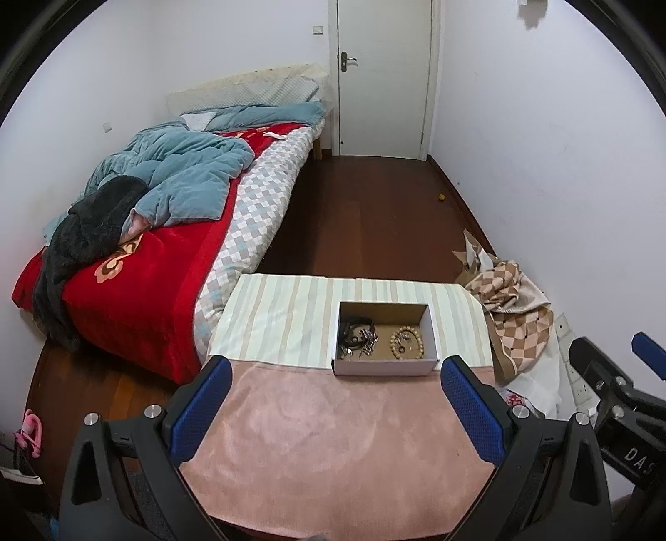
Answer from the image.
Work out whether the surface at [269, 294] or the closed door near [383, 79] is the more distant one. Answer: The closed door near [383, 79]
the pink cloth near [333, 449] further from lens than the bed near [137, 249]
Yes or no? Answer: No
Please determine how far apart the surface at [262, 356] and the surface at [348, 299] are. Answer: 22.0 cm
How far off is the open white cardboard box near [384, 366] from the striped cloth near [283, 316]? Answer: 24.0 cm
